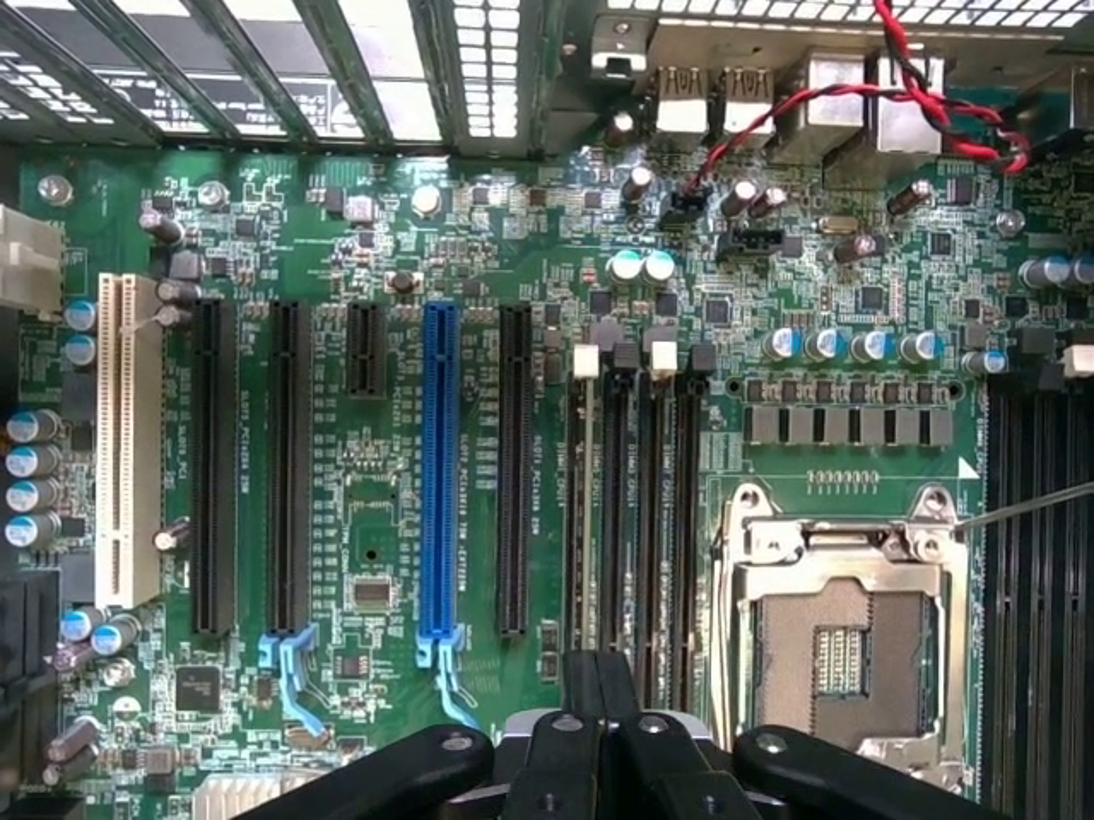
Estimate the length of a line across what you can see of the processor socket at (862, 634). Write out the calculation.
Physical size ≈ 7.7 cm
Endpoints: (713, 632), (966, 637)
Apparent size = √((966 − 713)² + (637 − 632)²) = 253 px
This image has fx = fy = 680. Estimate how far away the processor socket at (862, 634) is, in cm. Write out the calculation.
Depth = focal length × physical size ÷ apparent size = 680 × 7.7 ÷ 253 = 20.7 cm
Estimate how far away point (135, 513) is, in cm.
17.3
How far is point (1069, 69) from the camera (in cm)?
17.3
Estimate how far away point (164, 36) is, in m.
0.132
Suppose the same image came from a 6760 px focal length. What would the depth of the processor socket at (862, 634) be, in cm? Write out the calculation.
Depth = focal length × physical size ÷ apparent size = 6760 × 7.7 ÷ 253 = 205.7 cm
